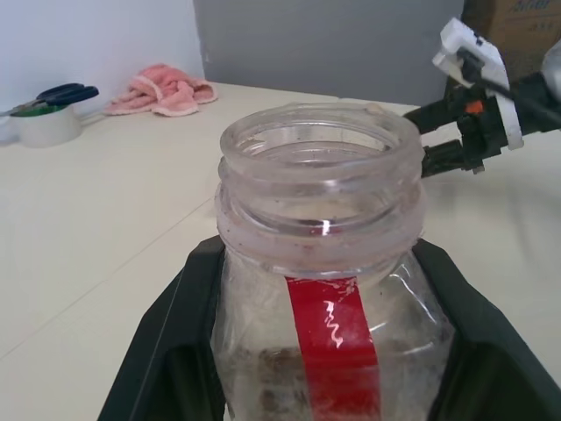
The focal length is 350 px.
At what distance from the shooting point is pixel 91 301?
0.264 metres

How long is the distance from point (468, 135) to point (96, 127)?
0.603 metres

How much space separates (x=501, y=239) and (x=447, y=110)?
0.118m

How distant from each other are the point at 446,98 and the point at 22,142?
0.634 meters

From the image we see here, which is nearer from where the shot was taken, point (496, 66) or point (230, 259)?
point (230, 259)

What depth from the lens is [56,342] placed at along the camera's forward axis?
0.770 ft

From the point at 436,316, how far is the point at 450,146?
25.4 centimetres

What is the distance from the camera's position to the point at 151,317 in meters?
0.064

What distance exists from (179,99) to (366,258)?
688mm

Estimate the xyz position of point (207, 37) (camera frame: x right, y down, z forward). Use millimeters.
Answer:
(-195, -458, 913)

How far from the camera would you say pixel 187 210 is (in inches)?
14.60

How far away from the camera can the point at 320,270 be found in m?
0.064

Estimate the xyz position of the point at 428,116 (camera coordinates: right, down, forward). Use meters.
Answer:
(0.122, -0.080, 0.291)

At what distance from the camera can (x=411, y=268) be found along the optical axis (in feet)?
0.231

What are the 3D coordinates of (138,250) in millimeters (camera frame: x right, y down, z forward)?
(-129, 35, 316)

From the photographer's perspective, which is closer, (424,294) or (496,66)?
(424,294)

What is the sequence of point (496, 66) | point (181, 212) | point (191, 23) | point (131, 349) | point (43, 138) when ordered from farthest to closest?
point (191, 23), point (43, 138), point (181, 212), point (496, 66), point (131, 349)

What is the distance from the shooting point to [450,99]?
277mm

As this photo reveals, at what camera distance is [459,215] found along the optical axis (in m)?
0.323

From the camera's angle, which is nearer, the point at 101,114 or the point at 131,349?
the point at 131,349

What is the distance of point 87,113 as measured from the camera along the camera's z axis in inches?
26.40

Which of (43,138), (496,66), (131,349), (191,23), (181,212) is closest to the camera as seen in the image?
(131,349)
